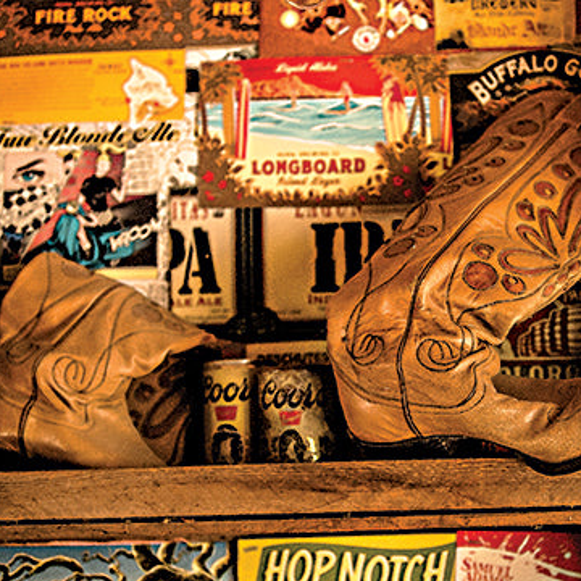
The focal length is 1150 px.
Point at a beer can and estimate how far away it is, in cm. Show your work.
Pixel: (228, 410)
Edge pixels: (228, 463), (229, 359)
Size in pixels = √((229 − 228)² + (463 − 359)²) = 104 px
Actual size ≈ 9.2 cm
Distance = focal length × actual size ÷ size in pixels = 1150 × 9.2 ÷ 104 = 101.7 cm
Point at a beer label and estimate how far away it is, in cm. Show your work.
Pixel: (321, 129)
Edge pixels: (199, 139), (447, 120)
Size in pixels = √((447 − 199)² + (139 − 120)²) = 249 px
Actual size ≈ 25.0 cm
Distance = focal length × actual size ÷ size in pixels = 1150 × 25.0 ÷ 249 = 115.5 cm
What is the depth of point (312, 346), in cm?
113.5
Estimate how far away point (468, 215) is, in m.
0.96
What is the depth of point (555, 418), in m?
0.93
